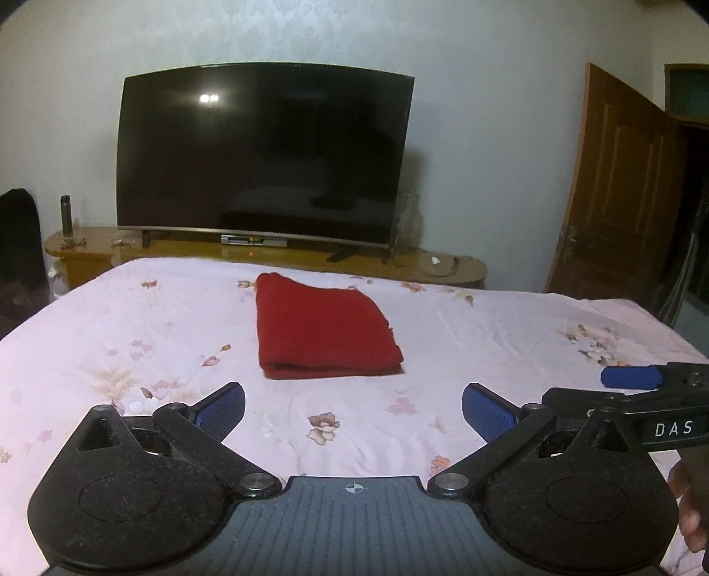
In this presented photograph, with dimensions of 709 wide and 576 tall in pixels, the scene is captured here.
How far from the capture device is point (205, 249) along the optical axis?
1.213 meters

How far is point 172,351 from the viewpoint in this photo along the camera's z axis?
0.474 m

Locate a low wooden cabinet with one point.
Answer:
[265, 260]

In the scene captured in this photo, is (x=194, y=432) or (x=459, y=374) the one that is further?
(x=459, y=374)

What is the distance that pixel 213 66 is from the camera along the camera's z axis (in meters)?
0.928

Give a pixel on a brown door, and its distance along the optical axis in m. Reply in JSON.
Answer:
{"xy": [615, 190], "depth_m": 1.285}

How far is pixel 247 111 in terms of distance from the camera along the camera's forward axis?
1031 mm

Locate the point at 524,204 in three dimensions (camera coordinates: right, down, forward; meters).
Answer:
(0.849, -0.517, 1.463)

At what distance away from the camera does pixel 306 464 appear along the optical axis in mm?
359

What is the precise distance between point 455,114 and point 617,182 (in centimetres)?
96.1

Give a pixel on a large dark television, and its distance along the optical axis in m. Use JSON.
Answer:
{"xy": [265, 156], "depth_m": 1.113}

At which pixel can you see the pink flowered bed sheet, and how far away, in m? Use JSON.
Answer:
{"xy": [134, 337], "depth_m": 0.485}

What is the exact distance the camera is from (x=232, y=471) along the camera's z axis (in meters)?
0.065

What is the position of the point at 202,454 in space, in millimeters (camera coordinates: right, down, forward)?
(-37, 36, 70)

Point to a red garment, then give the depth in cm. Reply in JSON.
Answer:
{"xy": [321, 328], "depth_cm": 57.5}

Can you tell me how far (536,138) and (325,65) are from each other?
1.057 meters

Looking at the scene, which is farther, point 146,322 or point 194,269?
point 194,269

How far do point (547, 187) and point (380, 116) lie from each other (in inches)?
37.78

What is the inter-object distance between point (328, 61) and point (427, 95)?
466mm

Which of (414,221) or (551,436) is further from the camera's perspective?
(414,221)

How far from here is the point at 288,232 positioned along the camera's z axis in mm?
1250

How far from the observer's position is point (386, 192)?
1.196 m
